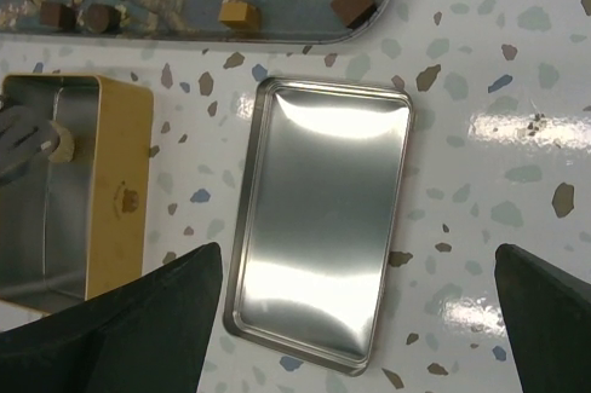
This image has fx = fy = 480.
[request] Reading the scene left to right like a line of text, which comes first, the tan cube @ x=240, y=16 or the dark brown cube @ x=354, y=4?
Options: the tan cube | the dark brown cube
[reply] the tan cube
[request] Which way should the wrist shift in the image, right or left, to go from hovering above the dark brown cube @ x=354, y=4 to hovering above the tan cube @ x=240, y=16?
Options: right | left
[reply] left
